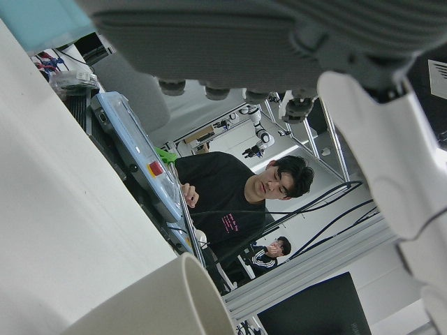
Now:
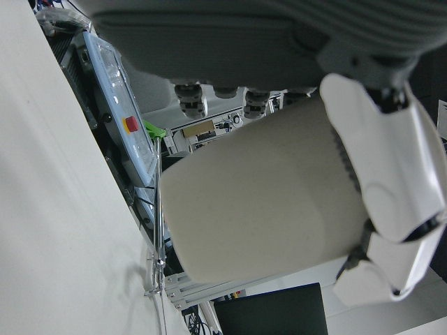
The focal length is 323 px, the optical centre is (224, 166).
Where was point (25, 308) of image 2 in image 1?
out of view
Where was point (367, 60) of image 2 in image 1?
on the gripper
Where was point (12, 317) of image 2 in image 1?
out of view
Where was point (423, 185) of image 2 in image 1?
moved
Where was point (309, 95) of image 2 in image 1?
hidden
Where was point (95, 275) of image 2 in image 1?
hidden
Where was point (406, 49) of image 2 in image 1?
on the gripper
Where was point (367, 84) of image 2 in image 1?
on the gripper
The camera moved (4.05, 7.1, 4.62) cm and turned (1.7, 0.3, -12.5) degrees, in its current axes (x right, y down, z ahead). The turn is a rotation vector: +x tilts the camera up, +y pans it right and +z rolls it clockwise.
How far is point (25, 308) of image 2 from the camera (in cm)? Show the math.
Same point in image 1: out of view, so can't triangulate
Depth ≈ 24.2 cm
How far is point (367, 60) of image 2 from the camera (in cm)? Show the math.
Same point in image 1: it moves with the camera, so can't triangulate
Depth ≈ 6.6 cm
